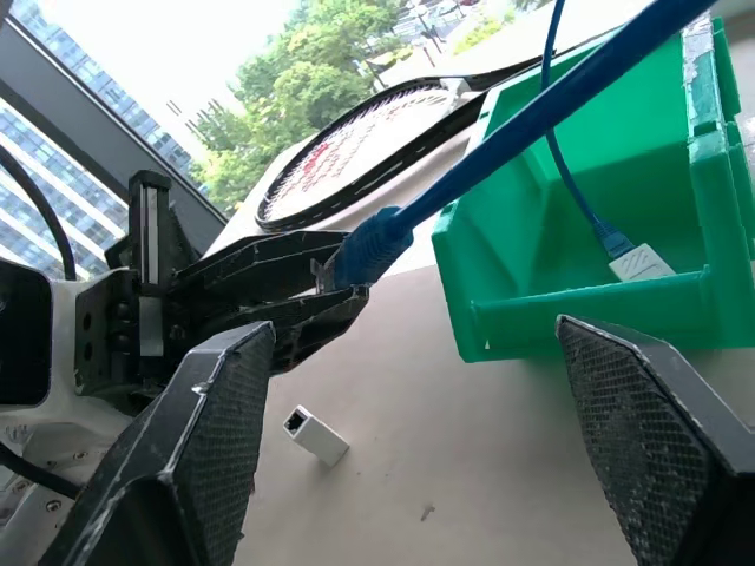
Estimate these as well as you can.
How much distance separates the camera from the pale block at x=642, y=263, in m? About 0.202 m
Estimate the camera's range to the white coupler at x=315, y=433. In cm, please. About 25.8 cm
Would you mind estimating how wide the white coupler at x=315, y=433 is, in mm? About 17 mm
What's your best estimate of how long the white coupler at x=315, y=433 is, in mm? About 39 mm
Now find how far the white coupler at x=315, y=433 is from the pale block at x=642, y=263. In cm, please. About 18.4 cm
